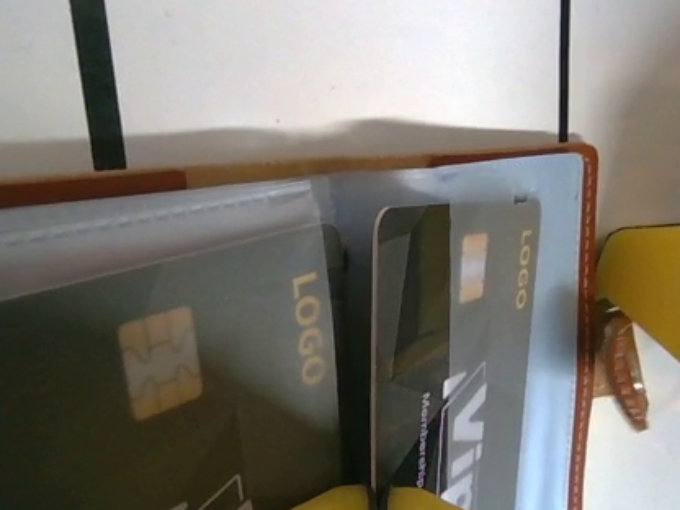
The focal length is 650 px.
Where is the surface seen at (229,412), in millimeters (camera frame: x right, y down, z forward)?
(-13, 19, 78)

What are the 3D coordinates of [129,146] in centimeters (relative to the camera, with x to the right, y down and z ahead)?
(-2.5, -1.3, 7.9)

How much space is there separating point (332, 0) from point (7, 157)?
0.166ft

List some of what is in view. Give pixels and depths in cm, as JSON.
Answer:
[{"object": "thin glossy inner leaf", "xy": [406, 332], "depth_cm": 9.3}]

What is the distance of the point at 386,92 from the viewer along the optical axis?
0.10 metres

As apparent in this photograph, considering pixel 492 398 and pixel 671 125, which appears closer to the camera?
pixel 492 398

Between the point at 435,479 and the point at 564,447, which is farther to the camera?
the point at 564,447

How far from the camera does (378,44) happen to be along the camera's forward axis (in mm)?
103

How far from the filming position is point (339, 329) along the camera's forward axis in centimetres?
9.2

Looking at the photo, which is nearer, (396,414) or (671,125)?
(396,414)

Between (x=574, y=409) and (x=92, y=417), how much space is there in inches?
4.31

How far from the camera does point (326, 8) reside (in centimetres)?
9.6

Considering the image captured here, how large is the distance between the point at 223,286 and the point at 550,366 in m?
0.08

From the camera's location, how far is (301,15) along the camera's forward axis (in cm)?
9.3

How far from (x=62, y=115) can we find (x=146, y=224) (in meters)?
0.02

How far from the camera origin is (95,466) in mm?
67

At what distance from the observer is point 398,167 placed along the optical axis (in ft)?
0.35

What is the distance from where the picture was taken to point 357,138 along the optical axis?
0.335 feet
